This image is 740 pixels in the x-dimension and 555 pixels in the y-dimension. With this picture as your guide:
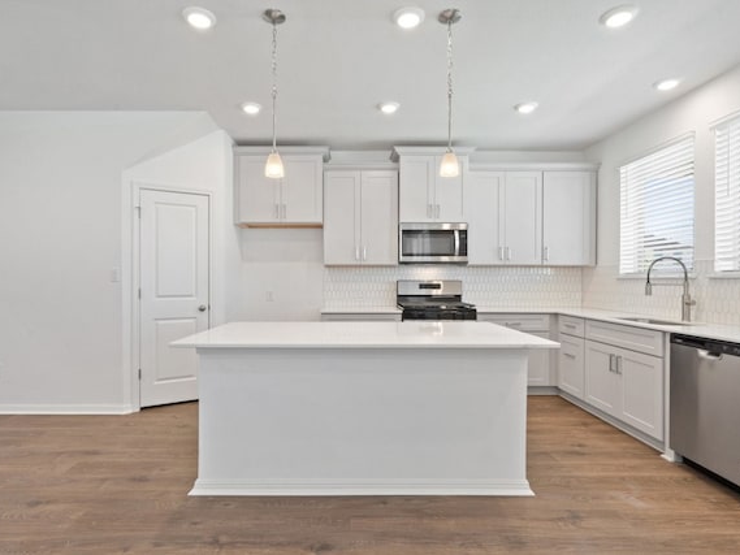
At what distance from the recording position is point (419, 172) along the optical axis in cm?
431

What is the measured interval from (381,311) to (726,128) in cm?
294

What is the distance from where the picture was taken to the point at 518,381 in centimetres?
230

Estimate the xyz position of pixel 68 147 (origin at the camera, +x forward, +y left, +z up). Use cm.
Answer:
(364, 260, 112)

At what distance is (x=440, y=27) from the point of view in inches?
93.8

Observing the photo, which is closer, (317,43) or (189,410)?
(317,43)

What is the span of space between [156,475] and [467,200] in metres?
3.52

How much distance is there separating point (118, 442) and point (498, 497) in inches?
101

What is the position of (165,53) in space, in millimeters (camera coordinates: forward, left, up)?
(2646, 1274, 1396)

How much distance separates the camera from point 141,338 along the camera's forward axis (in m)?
3.76

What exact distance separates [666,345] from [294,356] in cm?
234

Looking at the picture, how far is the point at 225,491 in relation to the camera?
2.25m

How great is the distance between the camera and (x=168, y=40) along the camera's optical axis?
249cm

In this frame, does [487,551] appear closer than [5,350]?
Yes

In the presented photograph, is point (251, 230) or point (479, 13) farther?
point (251, 230)

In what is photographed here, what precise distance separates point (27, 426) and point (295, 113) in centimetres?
327

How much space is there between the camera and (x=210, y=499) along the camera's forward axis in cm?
221

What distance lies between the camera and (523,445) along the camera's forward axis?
2309mm

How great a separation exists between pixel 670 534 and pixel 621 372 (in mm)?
1408

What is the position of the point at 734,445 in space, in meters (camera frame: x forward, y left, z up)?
(2.27, -1.91, -0.88)

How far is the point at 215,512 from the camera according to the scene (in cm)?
210

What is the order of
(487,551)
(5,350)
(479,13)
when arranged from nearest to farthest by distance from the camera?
1. (487,551)
2. (479,13)
3. (5,350)

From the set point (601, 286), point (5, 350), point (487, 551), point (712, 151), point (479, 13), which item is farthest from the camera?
point (601, 286)
